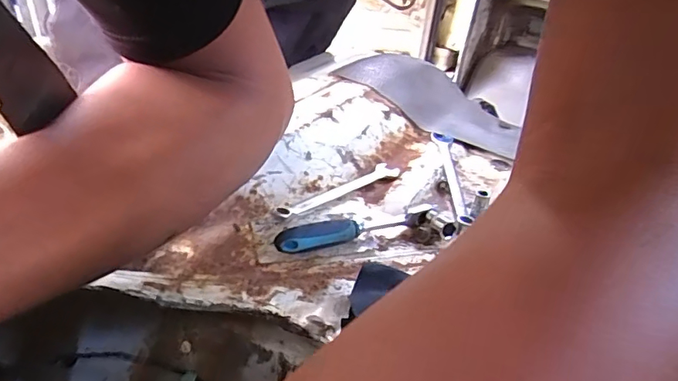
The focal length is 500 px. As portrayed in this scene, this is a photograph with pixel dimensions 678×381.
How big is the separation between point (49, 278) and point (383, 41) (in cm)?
101.2

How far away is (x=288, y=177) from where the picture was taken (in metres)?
0.419

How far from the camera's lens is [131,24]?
10.69 inches

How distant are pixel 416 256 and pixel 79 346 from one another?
235 mm

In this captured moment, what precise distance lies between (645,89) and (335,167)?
1.048 ft

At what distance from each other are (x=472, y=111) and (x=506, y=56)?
26.21 inches

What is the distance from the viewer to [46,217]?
8.31 inches

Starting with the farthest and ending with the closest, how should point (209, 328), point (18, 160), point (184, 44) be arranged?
point (209, 328)
point (184, 44)
point (18, 160)

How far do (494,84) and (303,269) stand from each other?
3.156 feet

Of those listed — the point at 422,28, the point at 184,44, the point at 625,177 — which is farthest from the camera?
the point at 422,28

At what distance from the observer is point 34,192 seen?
211mm

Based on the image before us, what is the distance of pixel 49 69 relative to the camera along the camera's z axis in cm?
26.8

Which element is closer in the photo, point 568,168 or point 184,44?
point 568,168

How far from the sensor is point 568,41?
0.515 ft

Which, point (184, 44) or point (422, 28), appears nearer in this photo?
point (184, 44)

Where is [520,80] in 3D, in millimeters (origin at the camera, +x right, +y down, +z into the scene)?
(414, -251, 1142)

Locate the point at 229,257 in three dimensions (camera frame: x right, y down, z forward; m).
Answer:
(-0.077, 0.047, 0.351)

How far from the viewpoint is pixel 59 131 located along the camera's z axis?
0.798 feet

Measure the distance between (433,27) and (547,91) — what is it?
1040mm

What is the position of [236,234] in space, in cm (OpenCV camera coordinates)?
(-7.6, 3.3, 37.2)

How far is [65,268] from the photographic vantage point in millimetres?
215

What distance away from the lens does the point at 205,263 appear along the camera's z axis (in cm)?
34.4

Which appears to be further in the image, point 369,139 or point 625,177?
point 369,139
